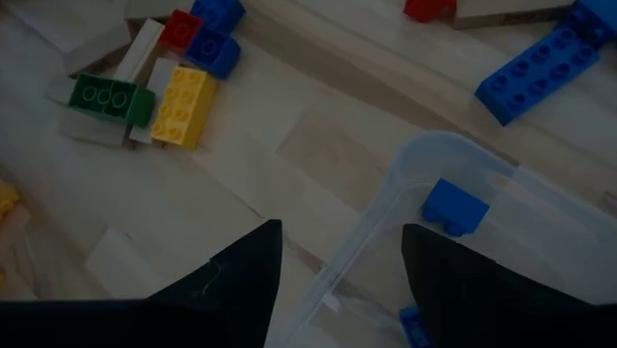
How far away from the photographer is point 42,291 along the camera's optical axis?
0.959ft

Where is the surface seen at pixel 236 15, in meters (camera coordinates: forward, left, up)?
(0.284, 0.063, 0.138)

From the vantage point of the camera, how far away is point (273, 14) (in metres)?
0.285

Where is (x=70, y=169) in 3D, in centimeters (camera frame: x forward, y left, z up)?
(30.9, 22.5, 0.4)

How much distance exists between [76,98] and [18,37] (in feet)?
0.567

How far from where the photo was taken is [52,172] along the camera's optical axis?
0.314 meters

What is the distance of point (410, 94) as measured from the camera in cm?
24.3

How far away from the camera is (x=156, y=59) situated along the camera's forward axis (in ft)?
0.974

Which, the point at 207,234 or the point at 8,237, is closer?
the point at 207,234

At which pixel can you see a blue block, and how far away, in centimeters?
(454, 207), 19.0 centimeters

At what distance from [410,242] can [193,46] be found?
25.1cm

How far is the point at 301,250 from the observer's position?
242 millimetres

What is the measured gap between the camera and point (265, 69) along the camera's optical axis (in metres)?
0.277

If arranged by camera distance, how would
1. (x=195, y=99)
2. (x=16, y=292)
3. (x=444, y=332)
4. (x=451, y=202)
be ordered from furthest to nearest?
(x=16, y=292), (x=195, y=99), (x=451, y=202), (x=444, y=332)

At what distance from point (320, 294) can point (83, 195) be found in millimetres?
236

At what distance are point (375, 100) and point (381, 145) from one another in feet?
0.118

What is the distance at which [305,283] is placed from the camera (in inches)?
9.33

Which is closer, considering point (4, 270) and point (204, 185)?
point (204, 185)
